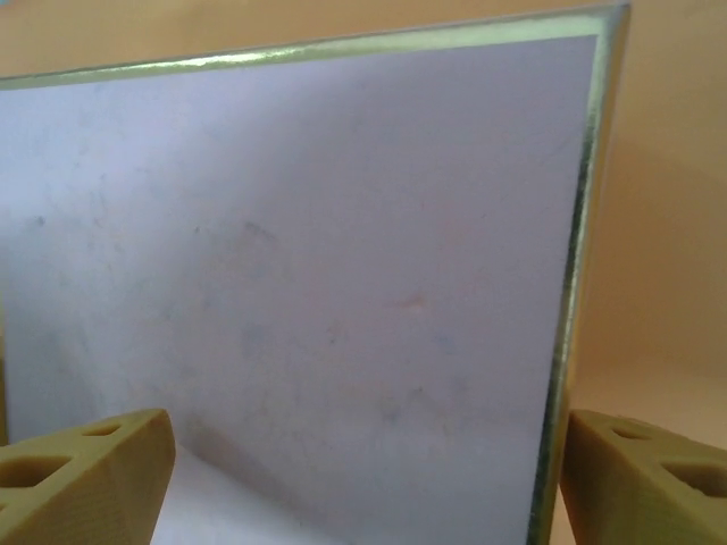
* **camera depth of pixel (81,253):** 0.108 m
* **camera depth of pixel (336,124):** 0.071 m
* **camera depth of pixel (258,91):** 0.079 m
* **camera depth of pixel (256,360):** 0.086 m
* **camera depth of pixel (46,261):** 0.115 m
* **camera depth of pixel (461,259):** 0.064 m
